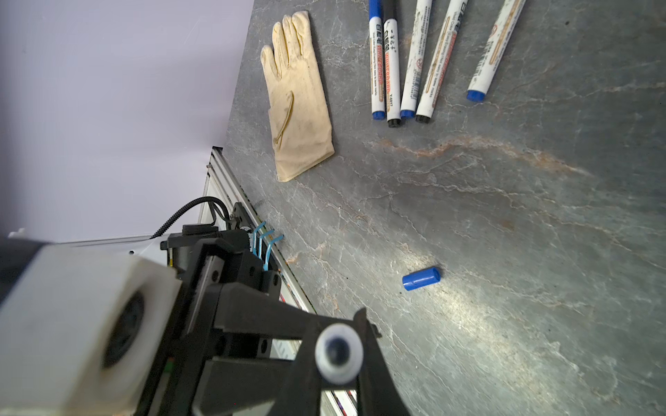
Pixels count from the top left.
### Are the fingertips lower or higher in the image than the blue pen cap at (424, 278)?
Lower.

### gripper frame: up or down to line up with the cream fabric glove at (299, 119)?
Up.

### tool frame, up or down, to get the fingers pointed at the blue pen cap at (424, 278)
Down.

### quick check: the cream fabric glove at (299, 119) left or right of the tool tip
Left.

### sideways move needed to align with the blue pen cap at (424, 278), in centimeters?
Right: 8.3 centimeters.

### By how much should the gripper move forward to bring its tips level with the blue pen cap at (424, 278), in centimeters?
10.1 centimeters.

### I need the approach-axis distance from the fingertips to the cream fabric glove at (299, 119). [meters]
0.315 meters.

